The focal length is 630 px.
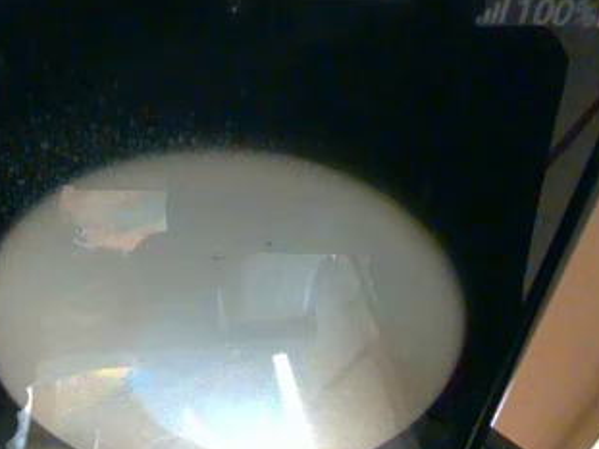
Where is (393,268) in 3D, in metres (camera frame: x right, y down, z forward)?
(0.010, 0.005, 0.072)

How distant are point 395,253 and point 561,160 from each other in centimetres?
1.9

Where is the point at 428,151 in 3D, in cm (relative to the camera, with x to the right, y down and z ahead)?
(1.3, -0.7, 6.5)

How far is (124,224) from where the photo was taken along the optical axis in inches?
2.58

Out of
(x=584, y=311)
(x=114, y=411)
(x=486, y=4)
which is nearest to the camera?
(x=486, y=4)

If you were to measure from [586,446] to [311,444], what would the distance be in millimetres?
987

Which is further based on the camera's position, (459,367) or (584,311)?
(584,311)

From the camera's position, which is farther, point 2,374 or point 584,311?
point 584,311

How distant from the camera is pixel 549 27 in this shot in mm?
58

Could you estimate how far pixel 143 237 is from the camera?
0.067m

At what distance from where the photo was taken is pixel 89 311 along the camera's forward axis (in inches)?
2.78

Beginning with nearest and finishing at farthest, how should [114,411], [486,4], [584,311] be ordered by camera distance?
1. [486,4]
2. [114,411]
3. [584,311]

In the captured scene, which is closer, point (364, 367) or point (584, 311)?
point (364, 367)

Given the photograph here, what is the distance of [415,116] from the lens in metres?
0.063

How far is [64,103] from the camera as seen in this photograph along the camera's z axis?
0.190ft

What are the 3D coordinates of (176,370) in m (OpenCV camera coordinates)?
(-0.015, 0.018, 0.077)

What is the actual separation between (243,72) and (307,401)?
4.4cm

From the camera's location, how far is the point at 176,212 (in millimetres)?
66

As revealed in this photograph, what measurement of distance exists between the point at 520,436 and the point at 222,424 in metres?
0.989

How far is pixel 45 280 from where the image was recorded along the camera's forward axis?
0.222ft

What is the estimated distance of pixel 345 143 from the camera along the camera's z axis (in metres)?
0.064

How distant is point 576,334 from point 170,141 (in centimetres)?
93.7
